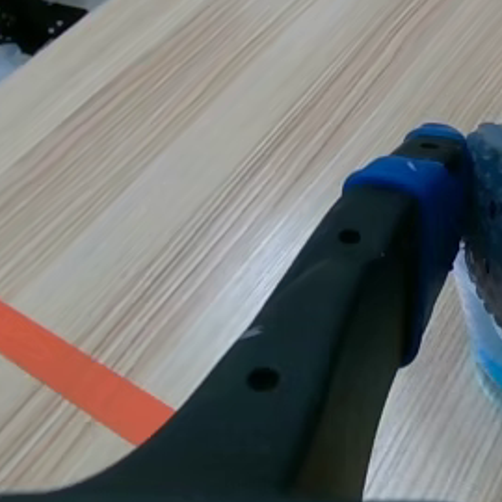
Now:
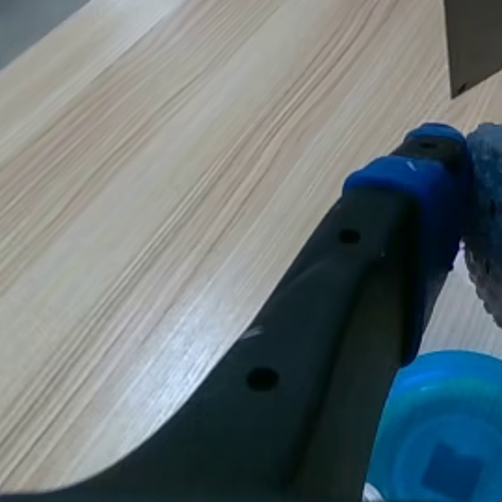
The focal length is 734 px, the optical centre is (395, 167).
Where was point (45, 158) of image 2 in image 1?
[188, 46]
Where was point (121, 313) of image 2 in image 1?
[258, 177]
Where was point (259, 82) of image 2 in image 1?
out of view
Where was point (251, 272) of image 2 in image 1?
[375, 149]
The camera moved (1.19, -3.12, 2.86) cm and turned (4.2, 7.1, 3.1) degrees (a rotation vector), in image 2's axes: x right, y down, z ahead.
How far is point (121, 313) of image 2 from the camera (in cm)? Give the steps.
Same point in image 1: (258, 177)
Lens distortion: small
Without the rotation = (258, 177) rotated by (-4.2, -7.1, -3.1) degrees = (163, 242)
Disparity in y = 242 - 313 = -71 px
Pixels from centre = 242 - 167 = 75 px
Depth = (focal length * move down - pixels from centre * move ahead) / disparity = (734 * (-3.12) - 75 * 2.86) / (-71) = (-2290.08 - 214.5) / (-71) = -2504.58 / (-71) = 35.3 cm
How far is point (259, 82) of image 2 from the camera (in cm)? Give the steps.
Same point in image 1: out of view, so can't triangulate
Depth: about 48.6 cm
